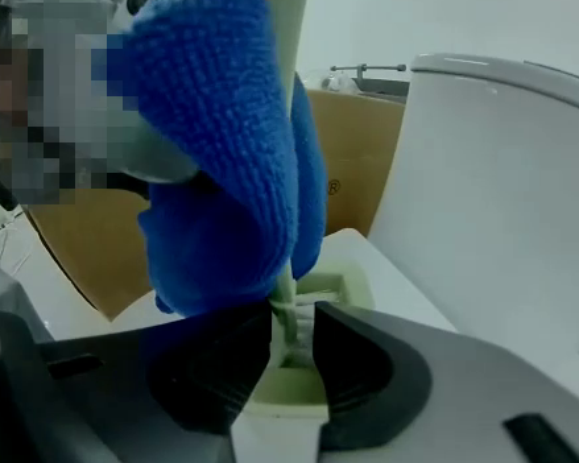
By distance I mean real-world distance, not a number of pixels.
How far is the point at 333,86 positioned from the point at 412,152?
0.854ft

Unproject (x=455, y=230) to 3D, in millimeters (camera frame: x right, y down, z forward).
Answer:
(220, 4, 220)

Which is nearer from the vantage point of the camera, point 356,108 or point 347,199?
point 356,108

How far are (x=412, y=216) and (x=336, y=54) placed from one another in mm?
682

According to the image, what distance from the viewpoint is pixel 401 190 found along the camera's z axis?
29.0cm

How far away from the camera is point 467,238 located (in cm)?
20.6

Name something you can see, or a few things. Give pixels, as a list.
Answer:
- cloth [219, 137]
- white toilet tank [524, 205]
- thin brush stem [288, 318]

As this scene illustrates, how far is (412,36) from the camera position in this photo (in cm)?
30.1

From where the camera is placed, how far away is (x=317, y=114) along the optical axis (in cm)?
31.2

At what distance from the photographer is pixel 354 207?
1.623ft

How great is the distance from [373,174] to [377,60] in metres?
0.355

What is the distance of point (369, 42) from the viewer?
416 mm

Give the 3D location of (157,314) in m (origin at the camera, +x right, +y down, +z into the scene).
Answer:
(-0.163, 0.108, 0.217)

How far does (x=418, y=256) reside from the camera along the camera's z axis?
0.951 feet

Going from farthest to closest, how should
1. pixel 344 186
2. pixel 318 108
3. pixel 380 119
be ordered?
pixel 344 186
pixel 380 119
pixel 318 108

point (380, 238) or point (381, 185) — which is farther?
point (381, 185)

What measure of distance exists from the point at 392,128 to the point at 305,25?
0.794 meters

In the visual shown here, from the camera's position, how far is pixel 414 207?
0.275m
